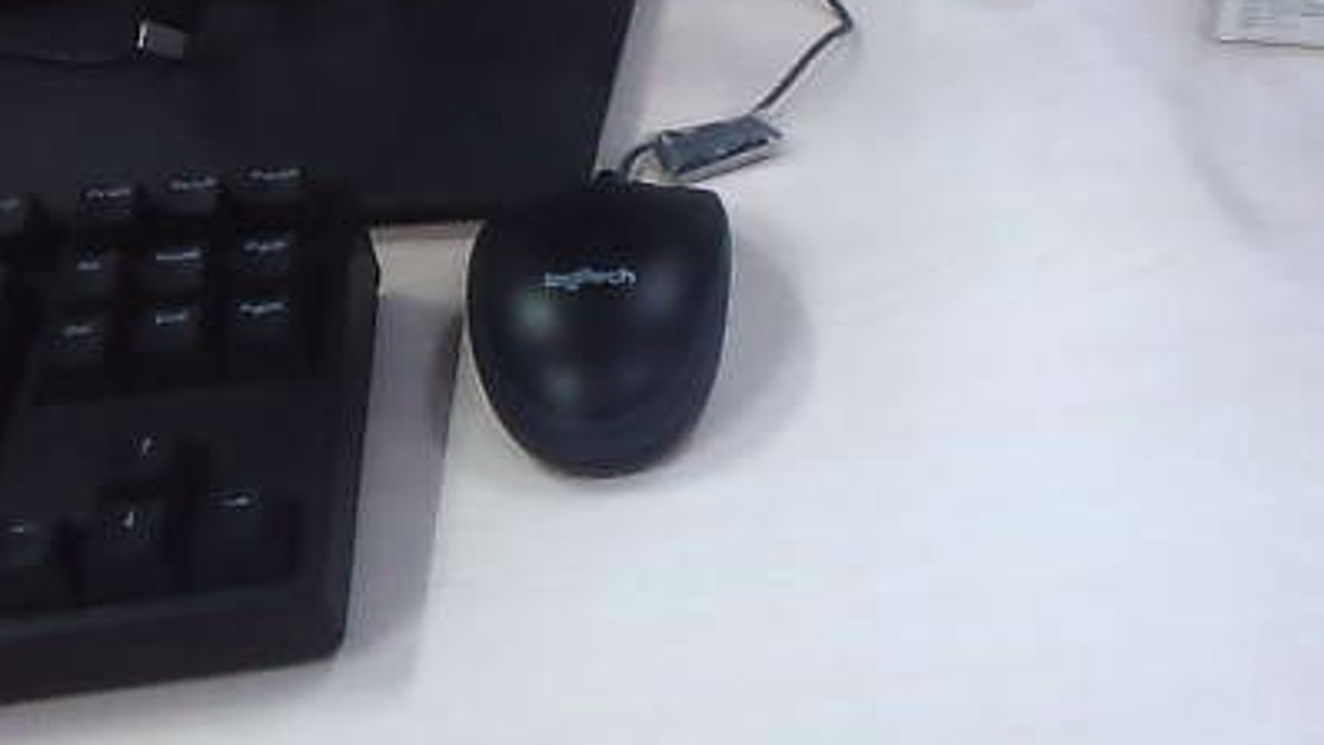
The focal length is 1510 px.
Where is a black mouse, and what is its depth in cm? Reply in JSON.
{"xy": [600, 281], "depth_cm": 32.8}
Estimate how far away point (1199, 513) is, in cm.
30.4
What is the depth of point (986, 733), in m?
0.263
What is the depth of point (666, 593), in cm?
29.7
